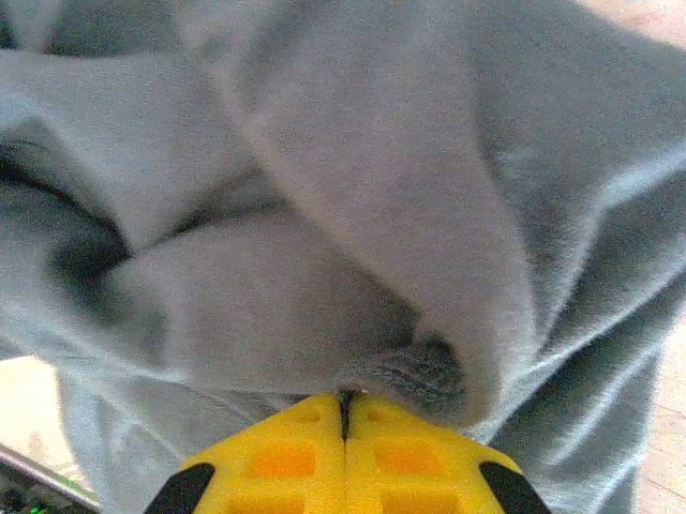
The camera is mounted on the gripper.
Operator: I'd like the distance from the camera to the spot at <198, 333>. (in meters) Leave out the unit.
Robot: 0.120
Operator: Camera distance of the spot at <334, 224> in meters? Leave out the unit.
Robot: 0.102
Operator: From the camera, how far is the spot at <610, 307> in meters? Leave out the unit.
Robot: 0.090
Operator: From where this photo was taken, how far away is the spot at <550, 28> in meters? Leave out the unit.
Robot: 0.085
